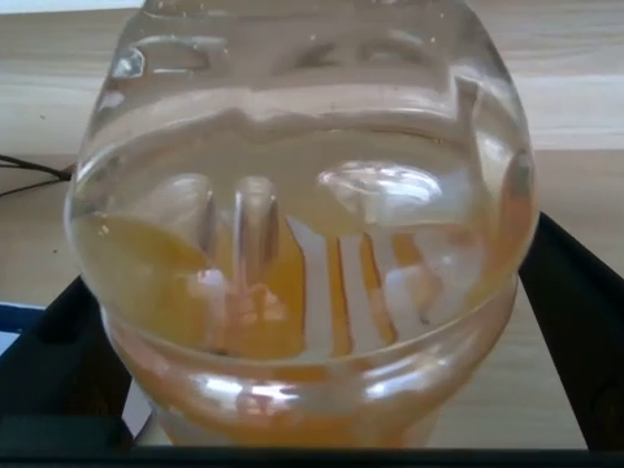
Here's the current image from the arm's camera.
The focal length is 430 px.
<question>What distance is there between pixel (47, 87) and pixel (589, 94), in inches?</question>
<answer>~20.6 inches</answer>
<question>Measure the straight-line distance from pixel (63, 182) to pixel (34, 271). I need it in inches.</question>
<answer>~5.7 inches</answer>
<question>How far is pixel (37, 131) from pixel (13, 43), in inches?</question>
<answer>~3.7 inches</answer>
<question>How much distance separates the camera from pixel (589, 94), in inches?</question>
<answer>~14.8 inches</answer>
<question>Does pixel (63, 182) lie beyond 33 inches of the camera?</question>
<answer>no</answer>
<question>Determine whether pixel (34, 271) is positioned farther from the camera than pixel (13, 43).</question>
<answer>no</answer>
